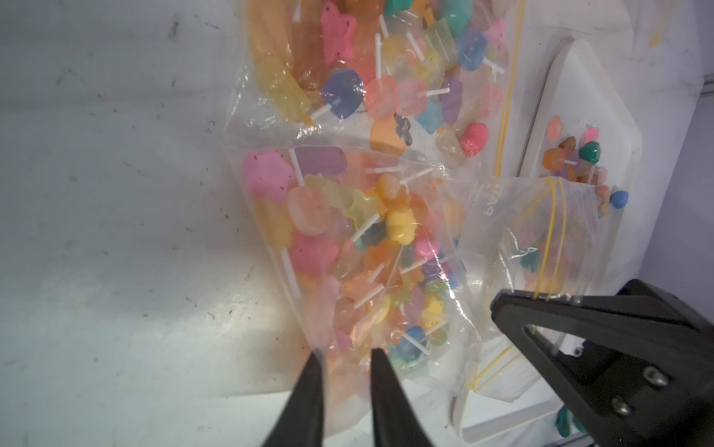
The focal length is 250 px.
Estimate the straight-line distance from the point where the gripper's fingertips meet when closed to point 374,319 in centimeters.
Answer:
5.3

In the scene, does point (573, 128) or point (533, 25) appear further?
point (573, 128)

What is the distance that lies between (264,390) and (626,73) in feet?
1.69

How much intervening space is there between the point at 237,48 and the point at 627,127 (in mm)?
474

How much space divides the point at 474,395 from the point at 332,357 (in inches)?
8.11

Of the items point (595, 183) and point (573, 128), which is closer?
point (573, 128)

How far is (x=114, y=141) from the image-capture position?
0.319ft

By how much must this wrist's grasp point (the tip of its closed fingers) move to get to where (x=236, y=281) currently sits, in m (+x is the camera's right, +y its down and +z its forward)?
(-0.059, -0.021, 0.033)

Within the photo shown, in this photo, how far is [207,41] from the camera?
0.10 metres

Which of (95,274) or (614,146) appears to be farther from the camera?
(614,146)

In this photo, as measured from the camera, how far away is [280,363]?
0.15m

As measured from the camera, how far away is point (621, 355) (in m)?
0.13

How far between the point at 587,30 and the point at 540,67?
91mm

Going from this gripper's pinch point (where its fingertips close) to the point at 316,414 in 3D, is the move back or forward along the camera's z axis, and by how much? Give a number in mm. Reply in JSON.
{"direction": "back", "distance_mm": 26}

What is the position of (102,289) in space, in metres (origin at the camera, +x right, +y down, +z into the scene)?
(-0.103, 0.027, 0.103)

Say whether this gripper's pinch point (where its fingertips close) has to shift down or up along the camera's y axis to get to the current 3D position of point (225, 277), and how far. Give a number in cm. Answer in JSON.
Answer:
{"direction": "up", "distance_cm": 2.4}

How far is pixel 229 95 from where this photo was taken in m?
0.11

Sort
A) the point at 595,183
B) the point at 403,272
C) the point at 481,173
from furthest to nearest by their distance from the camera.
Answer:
1. the point at 595,183
2. the point at 481,173
3. the point at 403,272

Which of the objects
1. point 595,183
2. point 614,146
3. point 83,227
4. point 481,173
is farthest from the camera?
point 614,146

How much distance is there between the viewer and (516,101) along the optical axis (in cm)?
21.7

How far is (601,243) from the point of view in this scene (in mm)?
364

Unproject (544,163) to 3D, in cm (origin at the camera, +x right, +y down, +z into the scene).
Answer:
(19.0, -5.2, 24.6)

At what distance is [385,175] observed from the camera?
0.15 metres

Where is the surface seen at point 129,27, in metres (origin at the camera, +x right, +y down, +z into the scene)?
(-0.084, -0.068, 0.094)

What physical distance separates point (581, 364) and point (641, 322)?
3.9 cm

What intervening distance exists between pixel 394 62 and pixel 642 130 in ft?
1.63

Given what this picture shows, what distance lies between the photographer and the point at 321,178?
0.411ft
